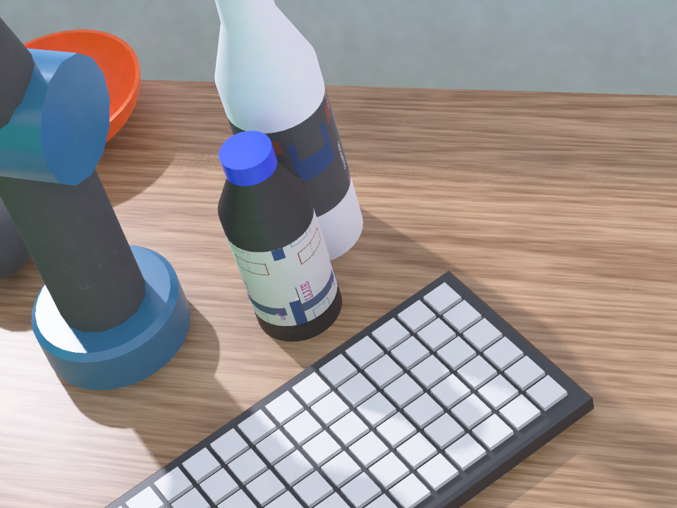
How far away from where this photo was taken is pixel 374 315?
101.7cm

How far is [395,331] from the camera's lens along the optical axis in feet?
3.223

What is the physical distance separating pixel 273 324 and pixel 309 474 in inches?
4.41

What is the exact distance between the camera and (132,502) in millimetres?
940

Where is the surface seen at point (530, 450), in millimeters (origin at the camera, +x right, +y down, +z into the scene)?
(104, 106, 922)

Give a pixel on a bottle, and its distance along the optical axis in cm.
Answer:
(276,240), 95.1 cm

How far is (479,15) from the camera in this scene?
126.2 centimetres

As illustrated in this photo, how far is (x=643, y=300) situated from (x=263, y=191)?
23.0cm

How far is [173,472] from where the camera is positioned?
948 mm

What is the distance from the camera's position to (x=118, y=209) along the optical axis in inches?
44.20

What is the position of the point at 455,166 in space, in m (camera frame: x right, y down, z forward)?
(0.075, -0.056, 1.085)

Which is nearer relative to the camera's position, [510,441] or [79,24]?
[510,441]

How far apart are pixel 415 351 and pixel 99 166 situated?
0.985ft

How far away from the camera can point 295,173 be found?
3.161 ft

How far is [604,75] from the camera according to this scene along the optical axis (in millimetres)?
1276

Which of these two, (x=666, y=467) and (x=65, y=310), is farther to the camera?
(x=65, y=310)

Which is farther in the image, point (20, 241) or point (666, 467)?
point (20, 241)

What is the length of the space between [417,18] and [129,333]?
0.402 metres
